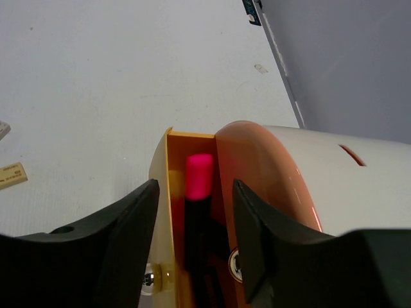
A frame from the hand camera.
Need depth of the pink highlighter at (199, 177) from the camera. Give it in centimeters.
19.8 cm
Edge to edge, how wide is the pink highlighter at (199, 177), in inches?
0.8 in
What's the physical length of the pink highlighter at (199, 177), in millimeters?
94 mm
